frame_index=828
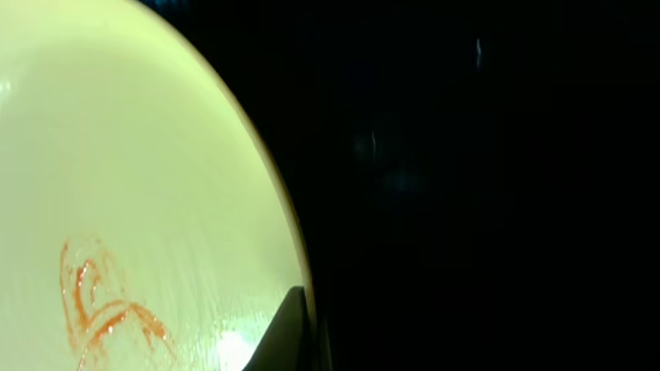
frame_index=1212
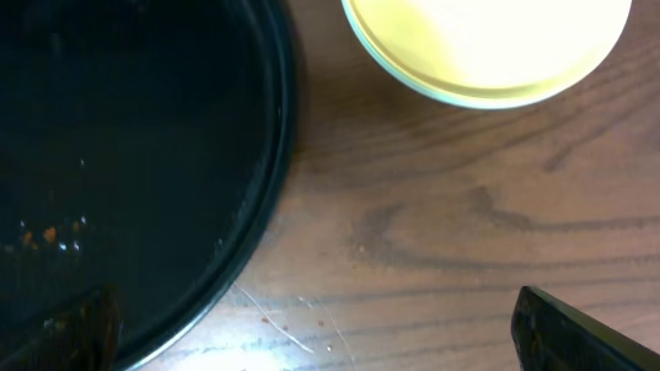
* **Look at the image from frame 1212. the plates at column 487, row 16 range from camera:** 11 inches.
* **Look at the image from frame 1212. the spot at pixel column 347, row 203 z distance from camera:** 10 inches.
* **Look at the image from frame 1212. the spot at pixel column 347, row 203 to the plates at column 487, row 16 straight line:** 6 inches.
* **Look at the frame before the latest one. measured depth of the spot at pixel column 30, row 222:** 5 inches.
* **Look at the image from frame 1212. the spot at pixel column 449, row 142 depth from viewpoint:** 10 inches.
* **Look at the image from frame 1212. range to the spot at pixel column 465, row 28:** 11 inches.
